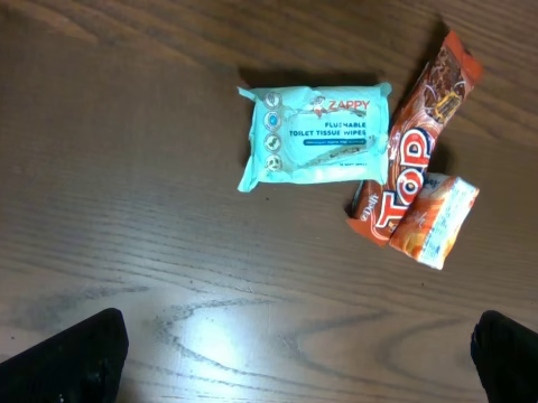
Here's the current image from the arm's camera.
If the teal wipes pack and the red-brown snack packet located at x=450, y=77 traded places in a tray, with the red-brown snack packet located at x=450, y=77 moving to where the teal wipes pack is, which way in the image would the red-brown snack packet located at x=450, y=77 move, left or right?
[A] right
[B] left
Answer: B
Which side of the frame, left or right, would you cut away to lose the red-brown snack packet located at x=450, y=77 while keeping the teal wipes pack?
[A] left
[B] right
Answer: B
